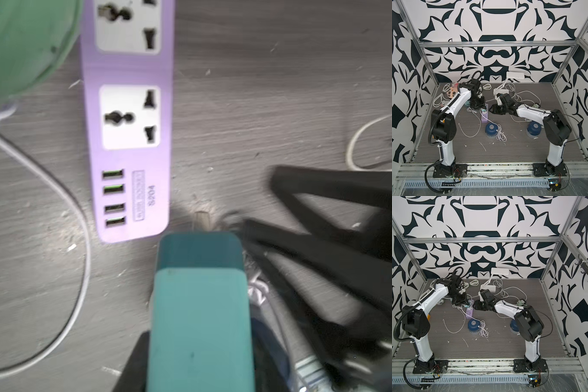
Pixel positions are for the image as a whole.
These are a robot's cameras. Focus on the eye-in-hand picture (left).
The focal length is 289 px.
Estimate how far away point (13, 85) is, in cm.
8.1
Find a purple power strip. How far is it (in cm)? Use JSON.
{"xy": [132, 95], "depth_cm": 15.8}
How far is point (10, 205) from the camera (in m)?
0.184
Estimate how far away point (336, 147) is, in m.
0.284
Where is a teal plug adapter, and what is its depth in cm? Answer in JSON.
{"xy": [199, 318], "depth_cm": 6.9}
